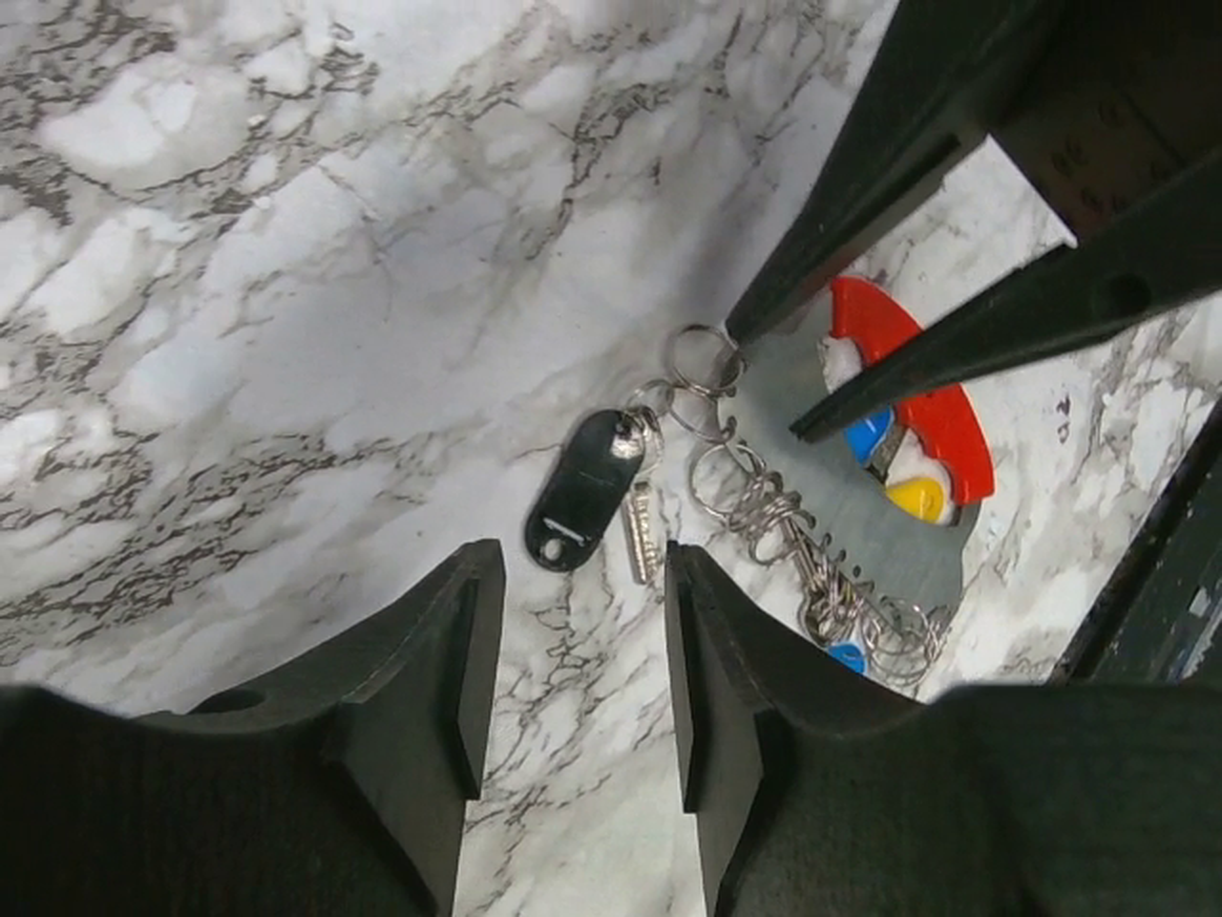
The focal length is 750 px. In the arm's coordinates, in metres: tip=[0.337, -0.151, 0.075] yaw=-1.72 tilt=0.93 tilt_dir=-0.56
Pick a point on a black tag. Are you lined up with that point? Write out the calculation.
Black tag: at (581, 512)
Going straight down, the gripper lands at: (487, 528)
Error right in the picture: about 0.028 m
Error up in the picture: about 0.003 m
Picture right, in the arm's axes = (cos(yaw), sin(yaw)) = (cos(-1.72), sin(-1.72)) = (-0.149, -0.989)
Picture up, in the arm's axes = (-sin(yaw), cos(yaw)) = (0.989, -0.149)
Move = error right * picture right + error up * picture up = 0.028 * (-0.149, -0.989) + 0.003 * (0.989, -0.149) = (-0.001, -0.028) m
Target = tip + move = (0.337, -0.151) + (-0.001, -0.028) = (0.336, -0.179) m
Length of the move = sqrt((-0.001)^2 + (-0.028)^2) = 0.028 m
Lined up (within 0.02 m)? 0.028 >= 0.02, so no
